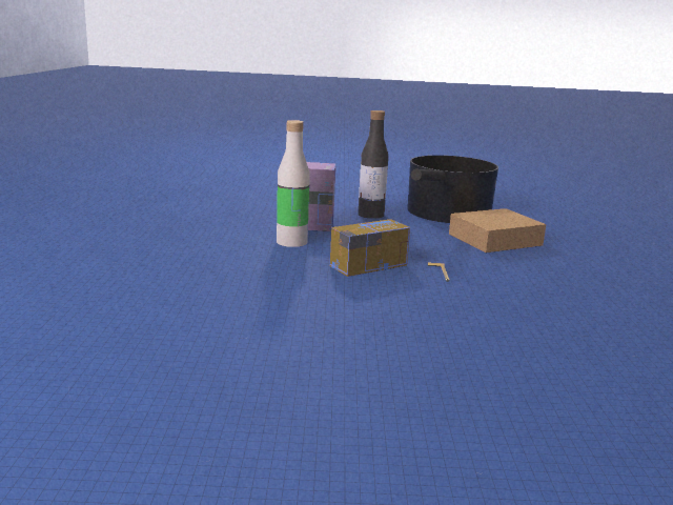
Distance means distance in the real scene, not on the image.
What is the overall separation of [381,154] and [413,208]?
0.160m

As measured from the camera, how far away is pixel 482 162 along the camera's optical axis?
60.76 inches

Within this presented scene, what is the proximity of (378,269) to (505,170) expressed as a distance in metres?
1.042

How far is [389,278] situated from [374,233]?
0.264ft

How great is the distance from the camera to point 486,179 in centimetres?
141.7

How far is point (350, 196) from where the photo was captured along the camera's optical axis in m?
1.623

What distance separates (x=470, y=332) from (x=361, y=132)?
1.841 metres

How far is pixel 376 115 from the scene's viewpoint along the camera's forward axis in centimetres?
138.1

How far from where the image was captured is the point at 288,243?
1.227m

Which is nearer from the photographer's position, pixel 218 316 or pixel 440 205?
pixel 218 316

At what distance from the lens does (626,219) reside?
1.534 m

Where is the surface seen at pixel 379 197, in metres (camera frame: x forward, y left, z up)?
(1.427, -0.094, 0.121)

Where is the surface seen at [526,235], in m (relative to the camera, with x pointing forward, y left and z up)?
(1.279, -0.374, 0.034)

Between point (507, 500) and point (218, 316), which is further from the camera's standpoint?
point (218, 316)

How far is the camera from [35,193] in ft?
4.961

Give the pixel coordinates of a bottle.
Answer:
(373,170)

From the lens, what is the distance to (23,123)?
2.454 metres

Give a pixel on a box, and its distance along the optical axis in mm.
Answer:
[496,229], 1241 mm

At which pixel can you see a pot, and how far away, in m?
(450,186), 1.405 m

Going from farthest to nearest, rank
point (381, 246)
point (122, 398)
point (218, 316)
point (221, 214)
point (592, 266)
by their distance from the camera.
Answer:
point (221, 214) > point (592, 266) > point (381, 246) > point (218, 316) > point (122, 398)
